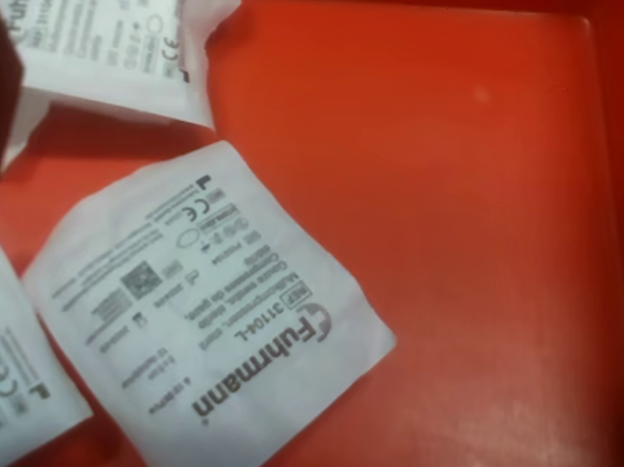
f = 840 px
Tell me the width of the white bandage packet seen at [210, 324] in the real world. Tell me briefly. The white bandage packet seen at [210, 324] has a width of 8.7 cm.
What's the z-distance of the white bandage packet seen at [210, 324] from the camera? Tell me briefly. The white bandage packet seen at [210, 324] lies at roughly 21.6 cm from the camera.
